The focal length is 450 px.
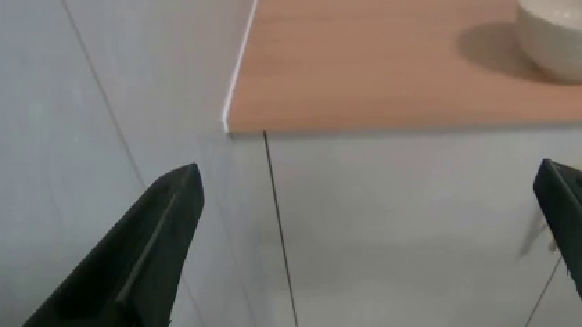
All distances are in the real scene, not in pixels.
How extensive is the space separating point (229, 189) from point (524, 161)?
1.069 ft

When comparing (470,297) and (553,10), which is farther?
(470,297)

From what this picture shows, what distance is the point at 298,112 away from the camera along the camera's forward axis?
1.436ft

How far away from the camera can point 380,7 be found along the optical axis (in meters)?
0.65

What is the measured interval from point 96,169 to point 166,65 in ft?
0.37

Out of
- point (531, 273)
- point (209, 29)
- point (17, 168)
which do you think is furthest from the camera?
point (531, 273)

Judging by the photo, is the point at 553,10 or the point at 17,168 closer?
the point at 17,168

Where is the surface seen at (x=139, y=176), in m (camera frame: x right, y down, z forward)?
(-0.082, 0.008, 0.256)

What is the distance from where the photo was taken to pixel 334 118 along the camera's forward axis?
1.437 ft

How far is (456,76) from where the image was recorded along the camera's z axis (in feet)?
1.56

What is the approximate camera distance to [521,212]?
546 millimetres

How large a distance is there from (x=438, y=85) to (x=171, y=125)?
28.6cm

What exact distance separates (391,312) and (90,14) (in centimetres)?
65.8

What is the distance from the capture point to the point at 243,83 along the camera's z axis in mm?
486

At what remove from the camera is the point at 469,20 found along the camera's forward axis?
0.60 meters

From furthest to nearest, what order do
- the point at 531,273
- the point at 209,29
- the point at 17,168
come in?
the point at 531,273, the point at 209,29, the point at 17,168

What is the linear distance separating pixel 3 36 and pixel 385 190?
42.5 cm

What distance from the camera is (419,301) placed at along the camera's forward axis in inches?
27.71

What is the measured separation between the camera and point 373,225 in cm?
57.2

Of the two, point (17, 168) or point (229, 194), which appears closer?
point (17, 168)

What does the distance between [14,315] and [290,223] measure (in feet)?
1.39

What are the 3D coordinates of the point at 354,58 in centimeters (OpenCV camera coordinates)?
(7.3, -11.9, 52.0)

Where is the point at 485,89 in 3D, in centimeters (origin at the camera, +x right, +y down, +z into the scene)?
(20.1, -7.7, 45.2)
